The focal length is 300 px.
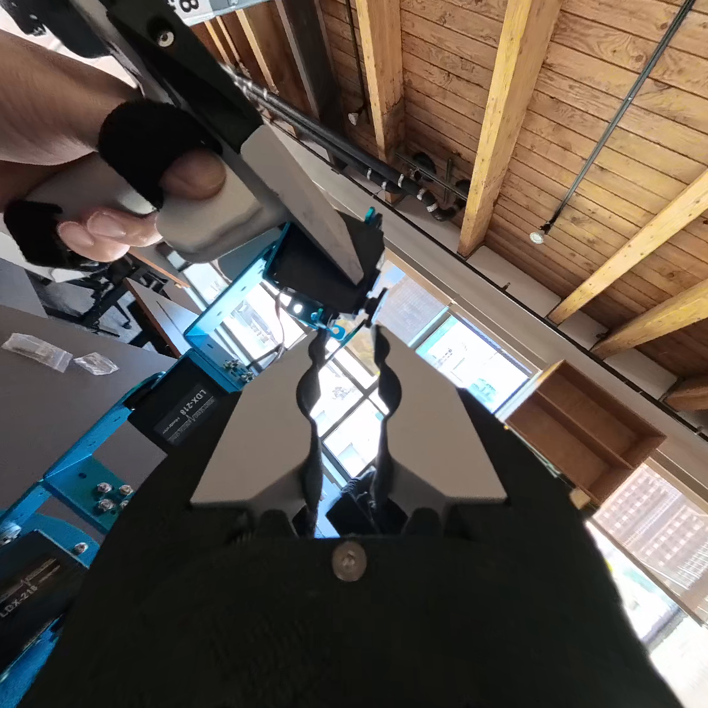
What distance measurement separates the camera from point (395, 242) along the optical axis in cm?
384.2

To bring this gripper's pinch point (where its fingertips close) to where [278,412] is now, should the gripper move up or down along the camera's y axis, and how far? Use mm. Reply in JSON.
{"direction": "down", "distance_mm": 30}

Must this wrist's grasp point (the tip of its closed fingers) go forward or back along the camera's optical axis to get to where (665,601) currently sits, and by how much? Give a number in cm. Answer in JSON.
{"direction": "forward", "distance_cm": 252.2}

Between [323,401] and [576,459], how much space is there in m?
2.74

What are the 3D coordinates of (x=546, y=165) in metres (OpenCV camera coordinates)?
(1.474, -1.443, 2.273)

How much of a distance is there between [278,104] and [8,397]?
15.784ft

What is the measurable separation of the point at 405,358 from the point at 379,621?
7.6 cm

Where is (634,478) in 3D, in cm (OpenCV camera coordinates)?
(267.8, 118.6, 284.0)

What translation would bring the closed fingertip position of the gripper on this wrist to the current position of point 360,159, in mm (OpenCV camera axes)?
(70, -2170, 3181)

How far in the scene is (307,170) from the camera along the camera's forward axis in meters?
4.44

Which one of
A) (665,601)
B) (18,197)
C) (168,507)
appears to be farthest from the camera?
(665,601)

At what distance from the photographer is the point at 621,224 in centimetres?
217.6

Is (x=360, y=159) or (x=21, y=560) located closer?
(x=21, y=560)

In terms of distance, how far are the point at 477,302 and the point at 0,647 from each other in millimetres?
3706

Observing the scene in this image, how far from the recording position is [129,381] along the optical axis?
0.48 metres

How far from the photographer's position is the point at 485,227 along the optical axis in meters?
3.30

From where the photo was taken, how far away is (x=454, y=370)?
3.57 meters

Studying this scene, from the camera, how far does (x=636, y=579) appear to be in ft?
9.03

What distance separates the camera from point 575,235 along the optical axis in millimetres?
2534

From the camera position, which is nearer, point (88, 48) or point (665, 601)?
point (88, 48)

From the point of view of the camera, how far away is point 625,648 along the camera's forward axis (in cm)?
4.4

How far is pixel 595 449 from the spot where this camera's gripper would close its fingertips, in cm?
350.8

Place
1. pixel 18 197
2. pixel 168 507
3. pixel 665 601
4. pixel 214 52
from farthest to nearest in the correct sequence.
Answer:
pixel 214 52 > pixel 665 601 > pixel 18 197 > pixel 168 507

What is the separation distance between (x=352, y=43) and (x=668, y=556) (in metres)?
5.59

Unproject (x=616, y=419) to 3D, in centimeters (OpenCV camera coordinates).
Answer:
(249.0, 62.5, 281.9)

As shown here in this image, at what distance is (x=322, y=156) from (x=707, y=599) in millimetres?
6407

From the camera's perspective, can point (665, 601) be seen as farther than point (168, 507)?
Yes
